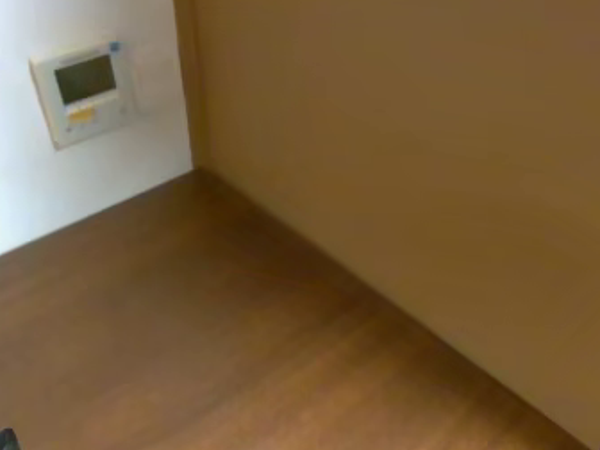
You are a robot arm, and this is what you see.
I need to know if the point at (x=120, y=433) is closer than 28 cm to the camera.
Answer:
No.
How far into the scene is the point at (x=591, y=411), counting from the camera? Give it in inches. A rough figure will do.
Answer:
23 in.
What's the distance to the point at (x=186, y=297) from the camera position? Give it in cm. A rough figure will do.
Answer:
79 cm.
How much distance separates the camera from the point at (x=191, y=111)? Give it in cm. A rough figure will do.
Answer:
96 cm.
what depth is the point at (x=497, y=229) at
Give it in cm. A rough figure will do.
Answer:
59 cm.
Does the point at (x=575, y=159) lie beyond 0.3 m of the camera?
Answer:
Yes.
